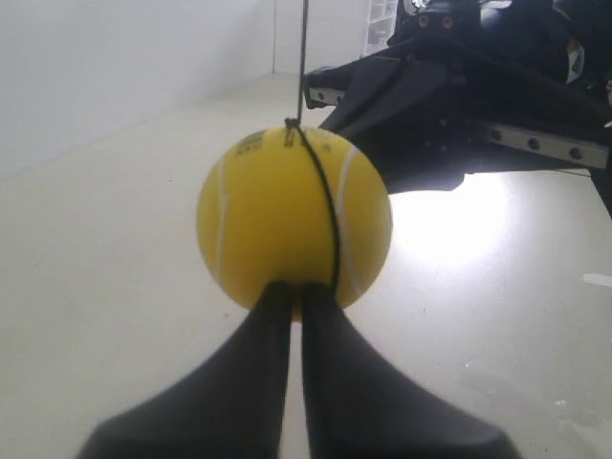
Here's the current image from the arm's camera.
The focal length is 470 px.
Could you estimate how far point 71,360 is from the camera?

About 32.5 cm.

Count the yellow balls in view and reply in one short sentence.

There is one yellow ball.

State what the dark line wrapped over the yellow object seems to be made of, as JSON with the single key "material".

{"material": "string or cord"}

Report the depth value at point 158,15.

About 72.2 cm.

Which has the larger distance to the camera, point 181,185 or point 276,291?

Point 181,185.

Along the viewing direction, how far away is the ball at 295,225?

About 12.6 cm.

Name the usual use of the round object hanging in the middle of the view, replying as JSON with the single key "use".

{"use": "playing tennis"}

